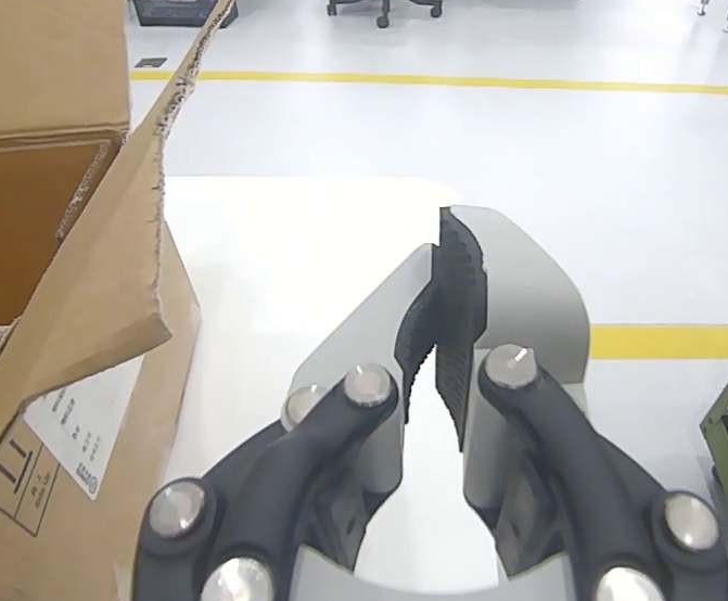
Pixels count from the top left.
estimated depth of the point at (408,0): 2.813 m
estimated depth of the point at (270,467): 0.078 m
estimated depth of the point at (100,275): 0.125 m
